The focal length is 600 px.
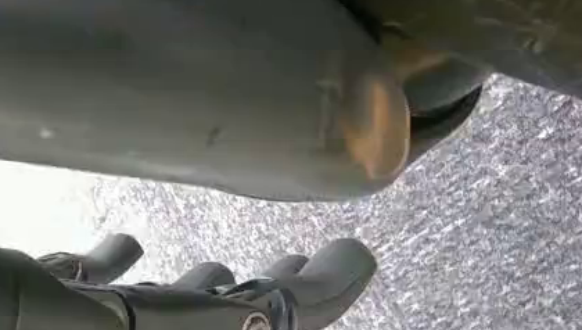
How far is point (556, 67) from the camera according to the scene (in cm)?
11.6

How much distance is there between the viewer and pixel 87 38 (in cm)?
6.2

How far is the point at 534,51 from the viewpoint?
11.0 cm

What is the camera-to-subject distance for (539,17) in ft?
0.338

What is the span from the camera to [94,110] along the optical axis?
63mm

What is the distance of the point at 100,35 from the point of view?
6.2cm

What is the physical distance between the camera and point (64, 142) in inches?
2.53

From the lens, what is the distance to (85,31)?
62 millimetres
